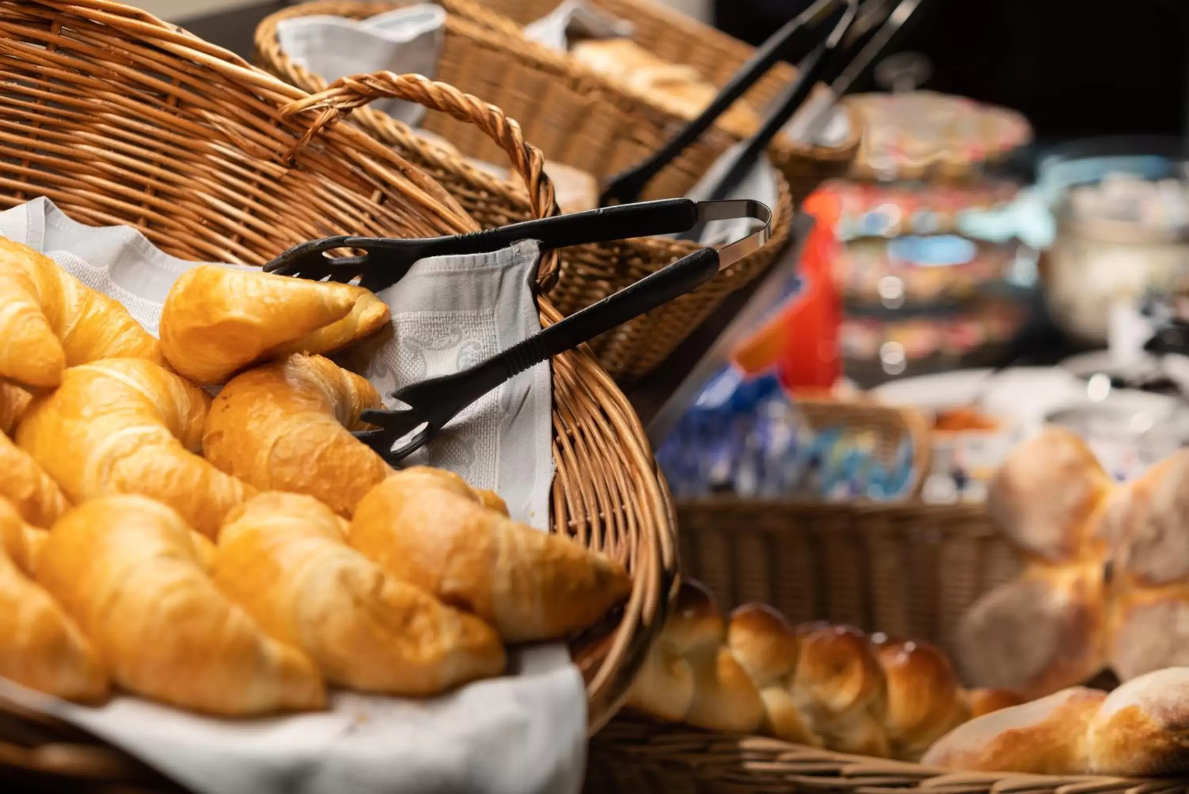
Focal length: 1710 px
Between the black serving tong near <551, 338> and the plastic tong handle near <542, 348>, what's the distance?
Estimated: 7 millimetres.
Straight-line distance, the golden croissant near <168, 614> to the basket handle near <457, 110>?
I'd say 339 millimetres.
I'm trying to tell which is farther from the camera, the plastic tong handle near <542, 348> or the golden croissant near <168, 614>.
My answer is the plastic tong handle.
What's the spatial distance between the spot at <114, 341> and the spot at <104, 94>?
Roughly 178 millimetres.
Depth to the spot at <104, 94>, please.
Around 939 millimetres.
distance from camera to the black serving tong near <551, 338>?
Depth: 831 millimetres.
